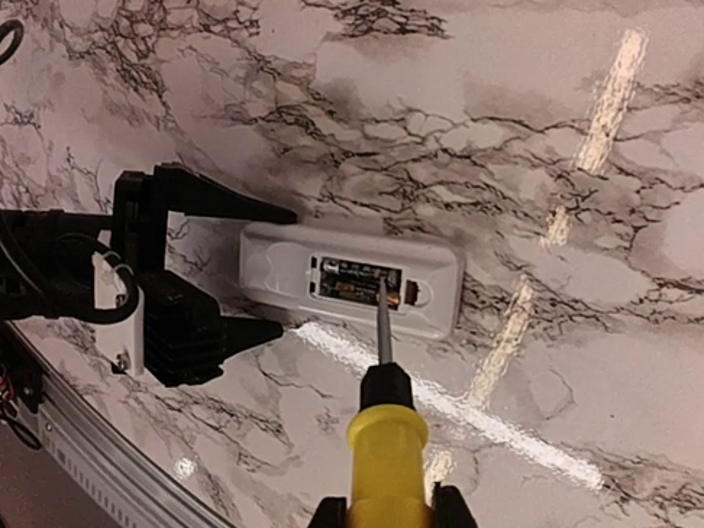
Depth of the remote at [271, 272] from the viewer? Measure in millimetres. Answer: 278 millimetres
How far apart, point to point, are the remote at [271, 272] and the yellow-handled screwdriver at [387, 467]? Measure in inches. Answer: 7.7 inches
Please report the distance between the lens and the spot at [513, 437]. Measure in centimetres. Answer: 25.3 centimetres
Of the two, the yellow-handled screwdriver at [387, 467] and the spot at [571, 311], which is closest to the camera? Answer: the yellow-handled screwdriver at [387, 467]
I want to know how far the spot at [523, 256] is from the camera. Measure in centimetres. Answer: 23.8 centimetres
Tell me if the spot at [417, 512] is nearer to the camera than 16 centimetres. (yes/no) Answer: yes
